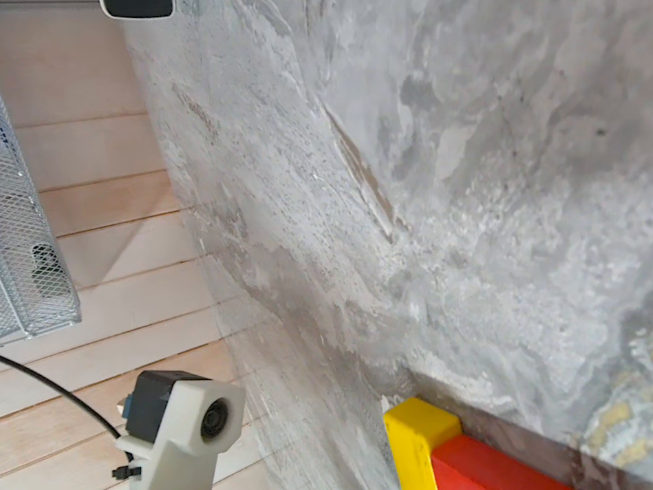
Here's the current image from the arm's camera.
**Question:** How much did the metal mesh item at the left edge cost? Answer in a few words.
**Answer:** Can't tell from the photo

**Question:** Compared with the spot at pixel <100, 393>, is the spot at pixel <471, 86> farther from the camera? Answer yes or no.
**Answer:** No.

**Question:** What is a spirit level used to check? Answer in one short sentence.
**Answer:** A spirit level checks whether a surface is truly horizontal or vertical.

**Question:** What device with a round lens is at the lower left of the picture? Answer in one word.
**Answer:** Camera

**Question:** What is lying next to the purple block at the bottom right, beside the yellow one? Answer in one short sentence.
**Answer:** The block beside the yellow one is red, not purple, and both rest on a grey marbled surface.

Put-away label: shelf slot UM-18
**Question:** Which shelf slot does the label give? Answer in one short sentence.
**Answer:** The label gives shelf slot UM-18.

**Question:** Farther one, the spot at pixel <160, 452> or the yellow brick at <422, 482>?
**Answer:** The spot at pixel <160, 452>.

